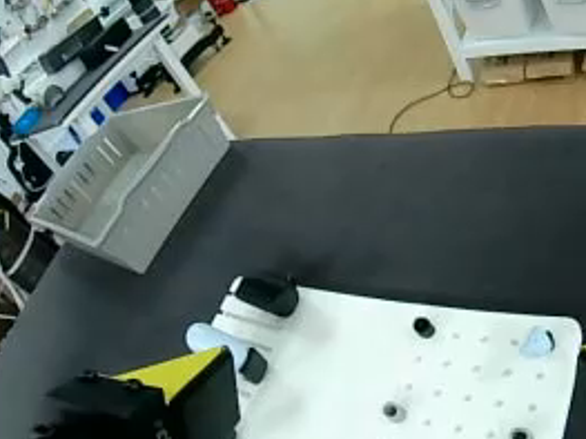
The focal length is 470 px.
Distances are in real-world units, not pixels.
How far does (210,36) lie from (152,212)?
3.442 metres

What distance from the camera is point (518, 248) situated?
29.9 cm

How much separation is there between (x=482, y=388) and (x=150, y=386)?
0.221 m

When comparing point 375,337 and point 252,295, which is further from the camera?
point 252,295

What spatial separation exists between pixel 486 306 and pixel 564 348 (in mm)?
65

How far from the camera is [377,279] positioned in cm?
35.5

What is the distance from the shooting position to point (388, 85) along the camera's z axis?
77.82 inches

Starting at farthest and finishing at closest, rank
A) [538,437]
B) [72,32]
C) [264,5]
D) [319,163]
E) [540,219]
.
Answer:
[264,5] → [72,32] → [319,163] → [540,219] → [538,437]

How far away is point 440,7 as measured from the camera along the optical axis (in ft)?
4.877

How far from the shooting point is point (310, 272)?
15.77 inches

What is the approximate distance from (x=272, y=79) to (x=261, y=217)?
2349 mm

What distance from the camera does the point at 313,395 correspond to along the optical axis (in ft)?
1.030

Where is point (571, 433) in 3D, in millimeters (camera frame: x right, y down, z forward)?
(142, 121, 204)

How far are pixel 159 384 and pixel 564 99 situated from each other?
162.7cm

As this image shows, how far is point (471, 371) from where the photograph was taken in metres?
0.259

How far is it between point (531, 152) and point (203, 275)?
0.338 meters

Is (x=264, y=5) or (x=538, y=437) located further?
(x=264, y=5)

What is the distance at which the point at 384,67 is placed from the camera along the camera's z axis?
82.90 inches

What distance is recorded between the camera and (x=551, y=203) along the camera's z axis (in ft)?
0.996

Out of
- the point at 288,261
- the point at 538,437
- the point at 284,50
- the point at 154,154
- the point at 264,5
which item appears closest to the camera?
the point at 538,437

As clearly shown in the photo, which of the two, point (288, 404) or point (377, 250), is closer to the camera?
point (288, 404)

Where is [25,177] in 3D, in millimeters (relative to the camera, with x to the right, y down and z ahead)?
(-1755, -230, 2685)

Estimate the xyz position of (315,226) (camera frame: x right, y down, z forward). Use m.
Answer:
(0.020, 0.006, 0.435)
